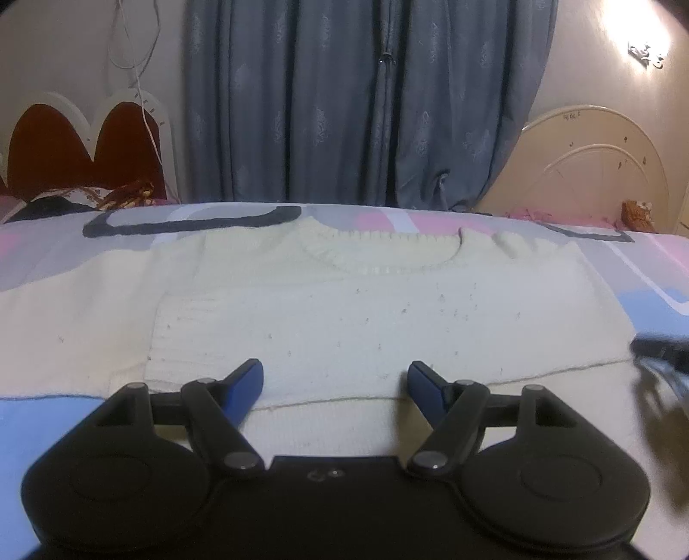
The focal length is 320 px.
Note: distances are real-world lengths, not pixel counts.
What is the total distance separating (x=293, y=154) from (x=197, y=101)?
40.8cm

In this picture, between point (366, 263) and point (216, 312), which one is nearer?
point (216, 312)

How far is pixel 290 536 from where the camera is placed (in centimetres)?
4.2

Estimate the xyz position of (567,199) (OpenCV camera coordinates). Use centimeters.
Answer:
(114.2, -46.8, 124.6)

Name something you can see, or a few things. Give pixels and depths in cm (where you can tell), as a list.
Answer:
- dark red scalloped headboard (69,150)
- lamp (641,47)
- blue curtains (344,99): 98.8 cm
- cream sweater (344,301): 20.1 cm

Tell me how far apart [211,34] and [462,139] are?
3.216 ft

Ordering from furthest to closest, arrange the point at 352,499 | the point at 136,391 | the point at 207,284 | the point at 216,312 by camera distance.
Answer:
the point at 207,284 > the point at 216,312 > the point at 136,391 > the point at 352,499

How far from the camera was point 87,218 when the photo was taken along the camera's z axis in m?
0.295

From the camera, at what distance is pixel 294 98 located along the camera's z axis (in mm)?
931

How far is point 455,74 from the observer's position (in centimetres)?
88.4

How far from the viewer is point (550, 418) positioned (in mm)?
74

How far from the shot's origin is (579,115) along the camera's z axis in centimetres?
101.4

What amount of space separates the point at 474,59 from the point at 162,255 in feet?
4.010

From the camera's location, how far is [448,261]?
25.3 cm

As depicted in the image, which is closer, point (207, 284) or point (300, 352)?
point (300, 352)

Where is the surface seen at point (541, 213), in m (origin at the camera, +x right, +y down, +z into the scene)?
(0.976, -0.382, 1.277)

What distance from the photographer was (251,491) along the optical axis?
51 millimetres

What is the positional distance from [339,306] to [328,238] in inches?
3.66
